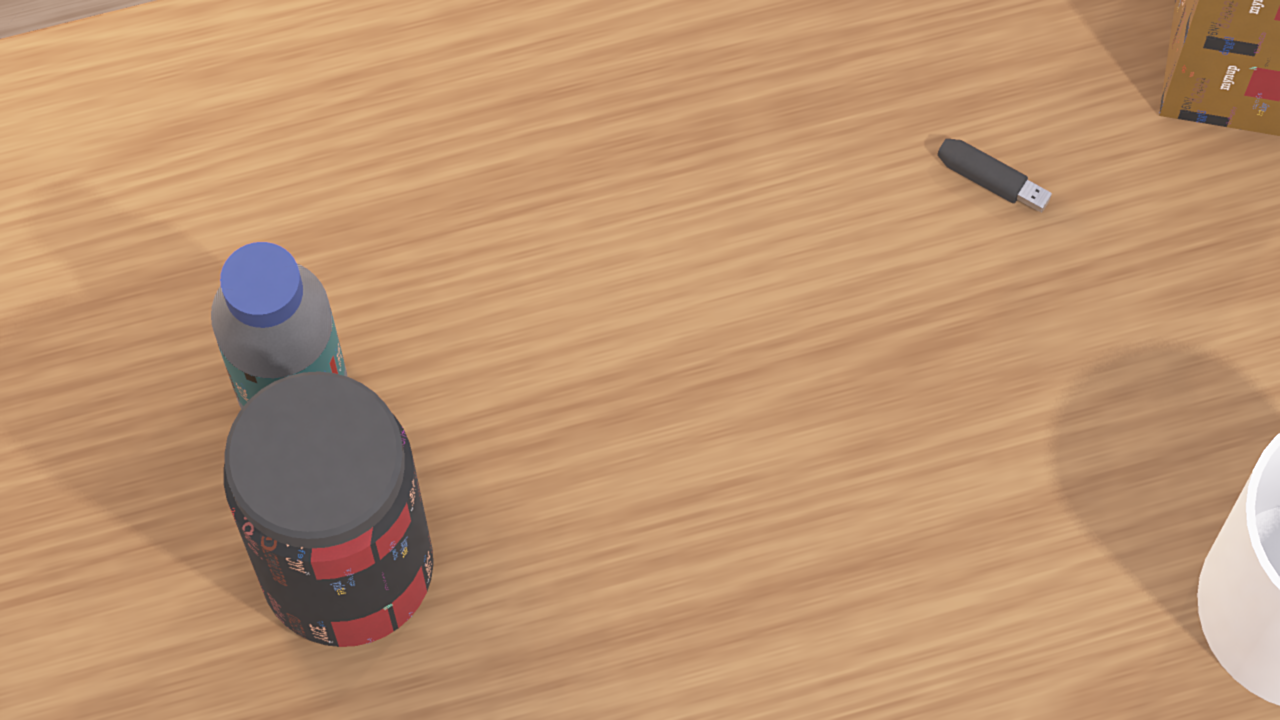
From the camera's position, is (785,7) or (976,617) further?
(785,7)

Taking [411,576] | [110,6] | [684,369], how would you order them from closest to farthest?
[411,576] < [684,369] < [110,6]

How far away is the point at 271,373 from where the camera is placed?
1.182 metres

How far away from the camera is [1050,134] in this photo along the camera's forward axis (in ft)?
4.256

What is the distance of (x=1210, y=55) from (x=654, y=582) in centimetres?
31.2

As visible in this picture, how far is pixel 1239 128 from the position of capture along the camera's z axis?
129.6 centimetres

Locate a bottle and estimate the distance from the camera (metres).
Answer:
[272, 320], 1.155 metres

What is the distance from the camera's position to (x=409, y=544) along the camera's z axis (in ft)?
3.771

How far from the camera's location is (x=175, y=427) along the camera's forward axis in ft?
4.099

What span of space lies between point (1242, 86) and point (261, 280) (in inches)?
16.35

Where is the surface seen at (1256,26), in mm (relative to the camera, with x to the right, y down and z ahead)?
(245, -133, 1215)

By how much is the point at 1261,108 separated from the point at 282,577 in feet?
1.498

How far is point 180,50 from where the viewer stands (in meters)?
1.314

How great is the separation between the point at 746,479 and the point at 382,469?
196 millimetres

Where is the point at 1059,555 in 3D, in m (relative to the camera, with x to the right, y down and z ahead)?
(0.169, 0.079, 1.227)

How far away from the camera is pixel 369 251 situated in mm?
1278

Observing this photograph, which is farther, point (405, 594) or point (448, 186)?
point (448, 186)

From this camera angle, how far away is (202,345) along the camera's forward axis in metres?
1.263

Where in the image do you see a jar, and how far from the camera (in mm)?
[329,508], 1094 mm
